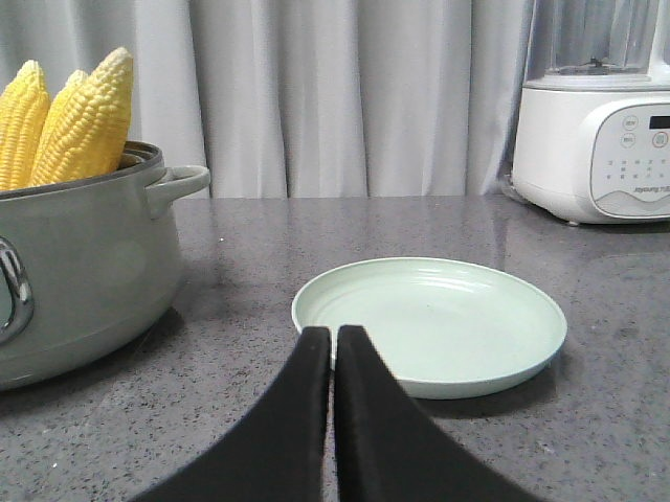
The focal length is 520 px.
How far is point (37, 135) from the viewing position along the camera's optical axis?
1.469ft

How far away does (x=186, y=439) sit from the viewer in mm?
296

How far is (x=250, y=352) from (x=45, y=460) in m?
0.14

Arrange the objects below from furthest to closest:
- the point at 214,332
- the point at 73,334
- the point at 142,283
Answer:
the point at 214,332
the point at 142,283
the point at 73,334

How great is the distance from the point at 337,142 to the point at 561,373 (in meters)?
0.52

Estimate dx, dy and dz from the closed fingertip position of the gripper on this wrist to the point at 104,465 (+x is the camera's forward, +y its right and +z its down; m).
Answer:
(0.158, -0.124, 0.094)

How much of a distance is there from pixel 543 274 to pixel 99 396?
40.4 cm

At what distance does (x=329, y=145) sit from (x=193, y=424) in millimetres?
558

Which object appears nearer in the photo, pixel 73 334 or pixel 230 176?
pixel 73 334

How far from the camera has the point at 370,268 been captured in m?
0.47

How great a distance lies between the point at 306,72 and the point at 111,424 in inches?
23.30

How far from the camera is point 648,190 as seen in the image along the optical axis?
60.0 centimetres

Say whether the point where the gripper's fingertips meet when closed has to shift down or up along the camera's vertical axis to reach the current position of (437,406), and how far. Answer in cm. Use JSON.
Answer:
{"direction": "down", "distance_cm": 7.5}

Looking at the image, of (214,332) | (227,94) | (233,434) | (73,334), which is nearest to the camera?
(233,434)

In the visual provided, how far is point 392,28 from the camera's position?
2.475 feet

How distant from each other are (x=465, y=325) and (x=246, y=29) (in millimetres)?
554

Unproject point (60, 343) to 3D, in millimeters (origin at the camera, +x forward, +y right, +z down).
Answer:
(321, -170, 67)

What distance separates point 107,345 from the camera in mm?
349

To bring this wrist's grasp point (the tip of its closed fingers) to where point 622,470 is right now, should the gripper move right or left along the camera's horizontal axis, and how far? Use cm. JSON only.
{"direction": "right", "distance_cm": 14.8}

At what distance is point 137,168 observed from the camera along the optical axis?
0.36m

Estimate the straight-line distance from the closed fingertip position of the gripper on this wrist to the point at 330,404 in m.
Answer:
0.06

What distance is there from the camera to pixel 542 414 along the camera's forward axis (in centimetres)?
31.2

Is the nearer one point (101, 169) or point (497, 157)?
point (101, 169)

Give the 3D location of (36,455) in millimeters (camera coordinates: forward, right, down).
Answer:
(286, -165, 122)

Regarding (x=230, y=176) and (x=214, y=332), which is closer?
(x=214, y=332)

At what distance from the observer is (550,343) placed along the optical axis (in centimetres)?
34.4

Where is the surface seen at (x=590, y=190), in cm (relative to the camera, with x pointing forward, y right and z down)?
(60.2, 29.4, -5.1)
